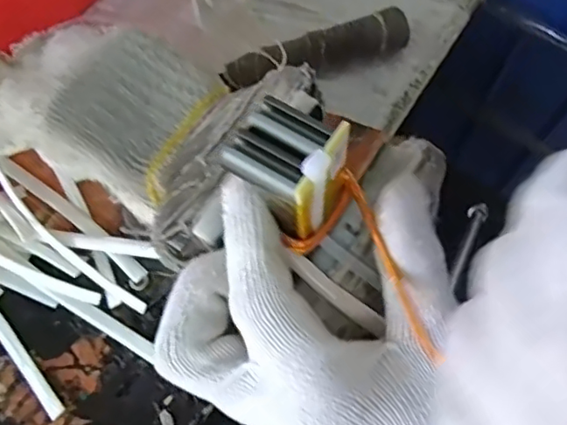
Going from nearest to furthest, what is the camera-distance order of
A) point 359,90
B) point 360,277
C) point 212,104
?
point 360,277 < point 212,104 < point 359,90

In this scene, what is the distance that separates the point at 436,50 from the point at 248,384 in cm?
30.3

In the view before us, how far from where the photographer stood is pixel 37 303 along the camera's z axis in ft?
1.221

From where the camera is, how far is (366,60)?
0.416 m

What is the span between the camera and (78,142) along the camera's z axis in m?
0.289

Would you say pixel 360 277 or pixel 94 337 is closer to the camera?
pixel 360 277

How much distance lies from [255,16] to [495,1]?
46.0 centimetres

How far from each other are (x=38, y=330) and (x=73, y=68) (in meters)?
0.160

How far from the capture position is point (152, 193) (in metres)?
0.286

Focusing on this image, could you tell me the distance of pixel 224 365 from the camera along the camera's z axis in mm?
225

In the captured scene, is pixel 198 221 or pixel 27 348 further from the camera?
pixel 27 348

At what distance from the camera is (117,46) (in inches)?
11.93

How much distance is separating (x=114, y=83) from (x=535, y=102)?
30.28 inches

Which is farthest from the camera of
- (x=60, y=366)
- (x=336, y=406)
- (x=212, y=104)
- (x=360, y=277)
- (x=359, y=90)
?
(x=359, y=90)

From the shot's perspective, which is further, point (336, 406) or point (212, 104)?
point (212, 104)

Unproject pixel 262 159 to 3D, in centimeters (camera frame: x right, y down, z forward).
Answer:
(-0.7, -1.8, 20.2)

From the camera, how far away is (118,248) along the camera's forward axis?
0.367 m

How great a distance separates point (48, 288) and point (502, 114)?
0.802m

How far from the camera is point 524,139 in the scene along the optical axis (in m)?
0.986

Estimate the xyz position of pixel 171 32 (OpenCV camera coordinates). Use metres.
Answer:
(-0.081, -0.131, 0.437)

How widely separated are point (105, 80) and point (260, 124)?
0.122 meters

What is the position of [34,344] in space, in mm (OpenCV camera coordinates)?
(-144, 77, 367)

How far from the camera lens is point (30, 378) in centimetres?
36.0
